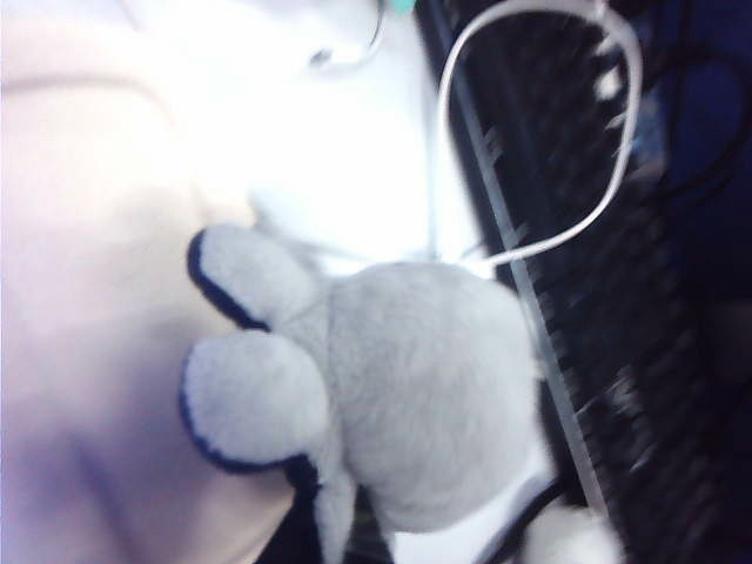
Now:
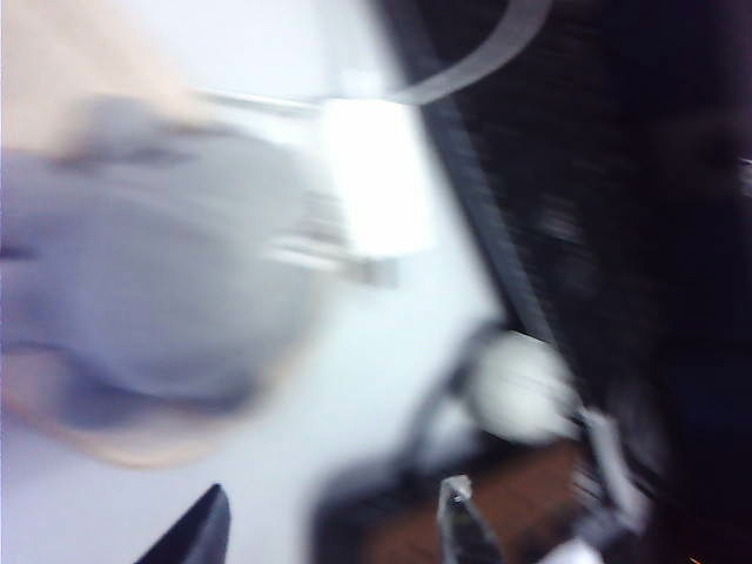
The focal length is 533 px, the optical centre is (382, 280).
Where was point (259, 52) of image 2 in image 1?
[377, 211]
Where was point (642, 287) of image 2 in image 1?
[702, 473]
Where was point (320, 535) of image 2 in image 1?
out of view
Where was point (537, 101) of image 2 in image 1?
[620, 278]
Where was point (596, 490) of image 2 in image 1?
out of view
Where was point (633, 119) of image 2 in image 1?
[705, 297]
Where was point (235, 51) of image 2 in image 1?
[358, 210]
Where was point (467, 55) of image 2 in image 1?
[561, 232]
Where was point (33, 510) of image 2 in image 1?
out of view
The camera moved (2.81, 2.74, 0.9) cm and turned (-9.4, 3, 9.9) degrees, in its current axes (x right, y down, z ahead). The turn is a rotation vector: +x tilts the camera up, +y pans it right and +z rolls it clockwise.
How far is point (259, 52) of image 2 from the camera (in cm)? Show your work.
Match in image 1: (377, 211)
Lens distortion: small
Without the rotation = (377, 211) rotated by (9.4, -3, -9.9) degrees = (328, 124)
Parallax in y = 124 − 52 = 72 px
Pixels from centre = 124 − 280 = -156 px
Depth = (focal length × move down − pixels from centre × move ahead) ÷ parallax = (533 × 2.74 − (-156) × 0.9) ÷ 72 = (1460.42 − (-140.4)) ÷ 72 = 1600.82 ÷ 72 = 22.2 cm
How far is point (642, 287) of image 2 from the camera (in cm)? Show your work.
Match in image 1: (702, 473)
Lens distortion: small
Without the rotation = (702, 473) rotated by (9.4, -3, -9.9) degrees = (674, 324)
Parallax in y = 324 − 287 = 37 px
Pixels from centre = 324 − 280 = 44 px
Depth = (focal length × move down − pixels from centre × move ahead) ÷ parallax = (533 × 2.74 − 44 × 0.9) ÷ 37 = (1460.42 − 39.6) ÷ 37 = 1420.82 ÷ 37 = 38.4 cm
